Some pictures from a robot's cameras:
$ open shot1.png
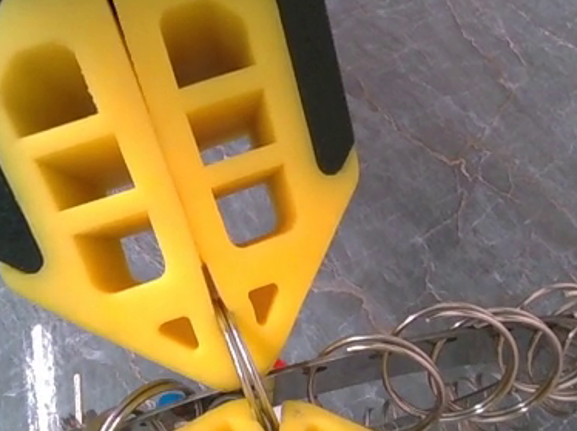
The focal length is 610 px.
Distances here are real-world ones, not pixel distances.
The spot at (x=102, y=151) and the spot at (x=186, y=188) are 0.5 inches apart.
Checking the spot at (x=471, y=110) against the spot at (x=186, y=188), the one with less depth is the spot at (x=186, y=188).
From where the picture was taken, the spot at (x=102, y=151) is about 3.3 inches away.
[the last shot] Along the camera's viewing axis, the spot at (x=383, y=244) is 11.4 inches out.
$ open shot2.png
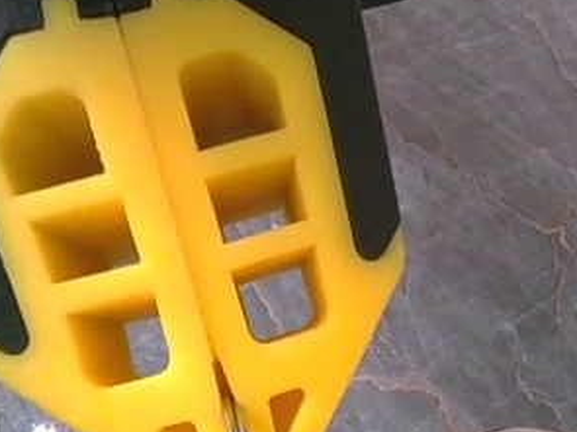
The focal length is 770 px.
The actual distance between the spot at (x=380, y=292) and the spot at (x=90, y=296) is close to 1.4 inches.
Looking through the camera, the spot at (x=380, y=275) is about 3.7 inches away.
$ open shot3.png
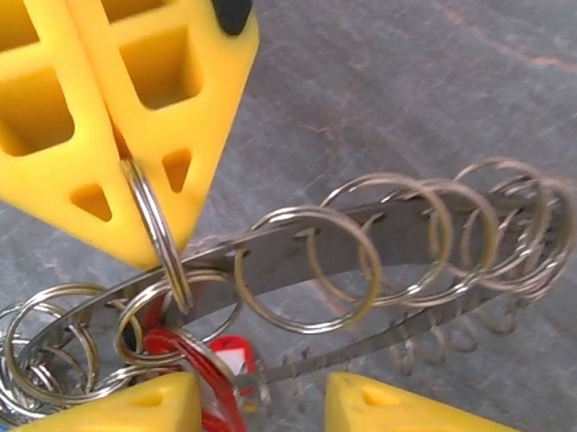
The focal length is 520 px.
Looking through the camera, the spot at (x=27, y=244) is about 11.5 inches away.
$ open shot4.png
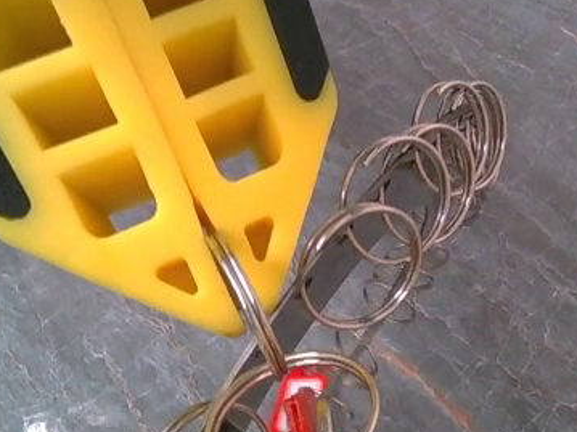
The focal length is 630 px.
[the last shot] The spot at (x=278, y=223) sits 3.7 inches from the camera.
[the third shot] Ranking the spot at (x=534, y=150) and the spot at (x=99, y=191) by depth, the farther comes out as the spot at (x=534, y=150).
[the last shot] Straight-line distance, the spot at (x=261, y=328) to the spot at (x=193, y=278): 0.5 inches.
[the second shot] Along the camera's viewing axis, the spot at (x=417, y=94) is 15.1 inches out.
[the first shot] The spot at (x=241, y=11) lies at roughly 3.2 inches from the camera.
